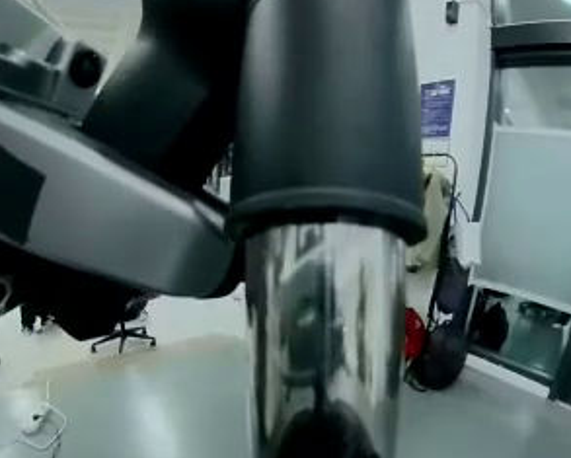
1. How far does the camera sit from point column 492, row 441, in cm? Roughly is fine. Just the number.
103
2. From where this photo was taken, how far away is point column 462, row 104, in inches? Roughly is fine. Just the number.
78
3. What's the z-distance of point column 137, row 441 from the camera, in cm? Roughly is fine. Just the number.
108
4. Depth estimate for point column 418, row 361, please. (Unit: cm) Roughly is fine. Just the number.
174
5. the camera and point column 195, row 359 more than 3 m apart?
no
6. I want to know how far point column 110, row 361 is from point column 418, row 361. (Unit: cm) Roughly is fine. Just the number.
237
